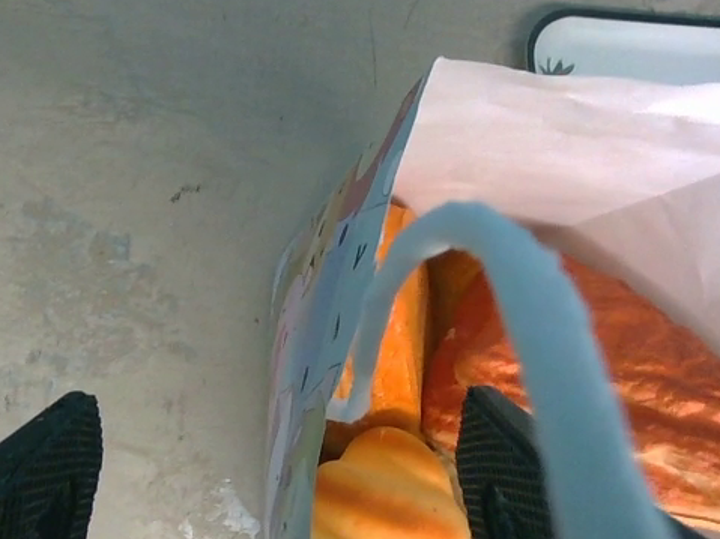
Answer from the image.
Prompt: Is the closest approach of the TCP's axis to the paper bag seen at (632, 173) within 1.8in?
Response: nope

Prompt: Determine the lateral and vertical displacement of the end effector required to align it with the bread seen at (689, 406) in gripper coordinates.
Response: 119mm to the right / 52mm down

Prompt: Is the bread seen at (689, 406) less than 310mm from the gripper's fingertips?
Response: yep

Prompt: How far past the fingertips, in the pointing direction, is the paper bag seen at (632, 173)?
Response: 105mm

